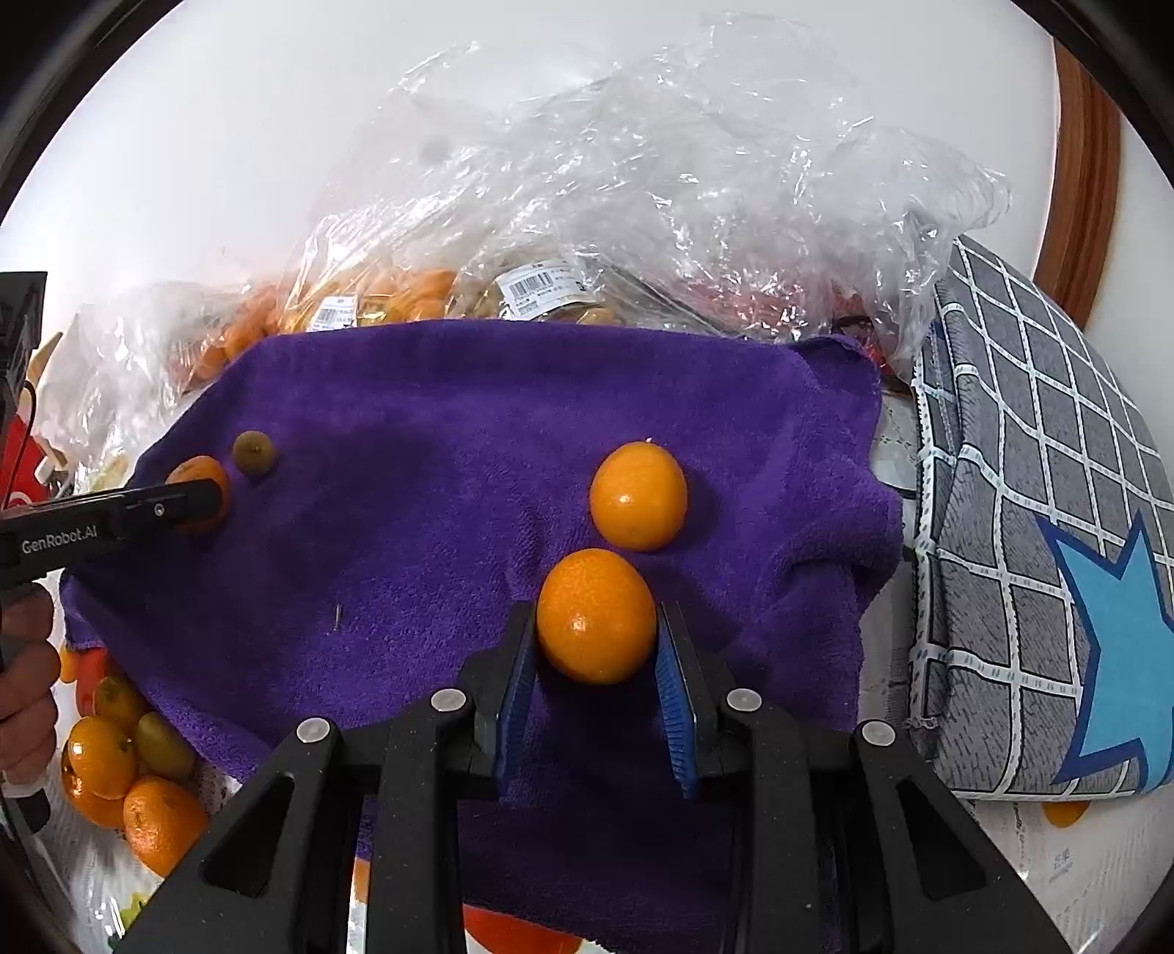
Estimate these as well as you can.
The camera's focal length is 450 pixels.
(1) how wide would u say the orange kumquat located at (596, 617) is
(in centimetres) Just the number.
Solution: 2.9
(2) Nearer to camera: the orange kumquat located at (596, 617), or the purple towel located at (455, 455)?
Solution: orange kumquat
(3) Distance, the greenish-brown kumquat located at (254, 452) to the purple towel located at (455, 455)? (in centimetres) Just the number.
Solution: 10.9
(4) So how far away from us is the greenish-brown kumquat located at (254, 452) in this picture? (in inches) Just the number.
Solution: 6.9
